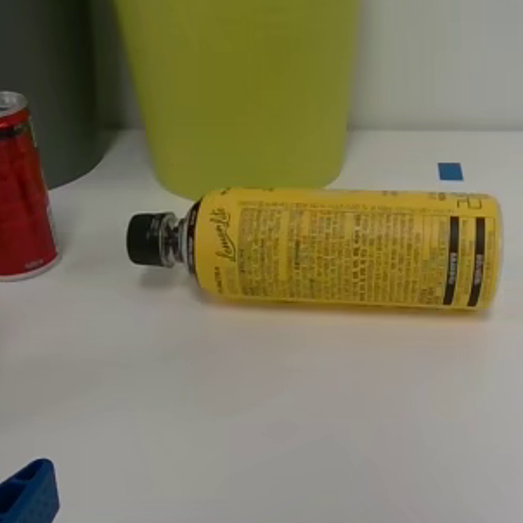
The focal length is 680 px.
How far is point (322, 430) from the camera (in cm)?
30.8
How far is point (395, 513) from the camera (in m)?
0.268
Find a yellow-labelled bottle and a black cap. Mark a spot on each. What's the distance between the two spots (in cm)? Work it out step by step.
Yellow-labelled bottle: at (388, 248), depth ≈ 35.4 cm
Black cap: at (146, 232), depth ≈ 38.7 cm
Gap in the image plane ≈ 13.4 cm
Depth gap = 38.7 − 35.4 = 3.3 cm
Distance = √(gap in the image plane² + depth gap²) = √(13.4² + 3.3²) = 13.8 cm
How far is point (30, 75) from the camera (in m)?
0.491
